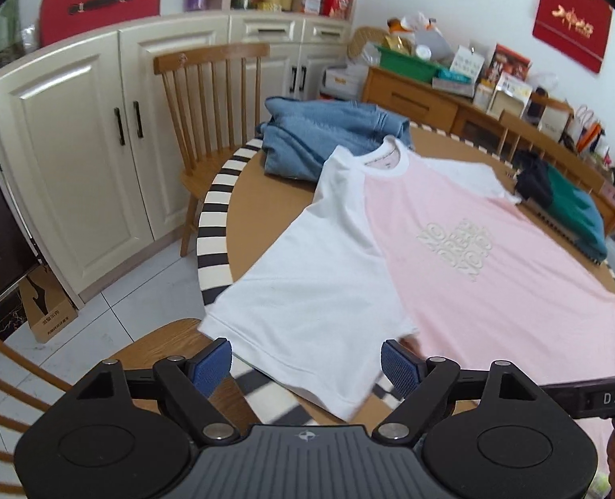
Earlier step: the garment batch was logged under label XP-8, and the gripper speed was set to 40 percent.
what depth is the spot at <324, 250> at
Roughly 33.0 centimeters.
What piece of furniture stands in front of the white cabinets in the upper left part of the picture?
It is a wooden chair with a spindle back.
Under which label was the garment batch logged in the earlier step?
The garment batch was logged under label XP-8.
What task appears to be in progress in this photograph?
Folding laundry
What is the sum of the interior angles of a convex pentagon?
540 degrees
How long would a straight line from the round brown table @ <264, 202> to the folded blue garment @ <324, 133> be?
roughly 17.0 centimeters
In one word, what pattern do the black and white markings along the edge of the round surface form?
Checkered
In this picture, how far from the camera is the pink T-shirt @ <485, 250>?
That's 38.3 centimeters.
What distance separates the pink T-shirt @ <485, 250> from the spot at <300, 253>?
They're about 27.3 centimeters apart.
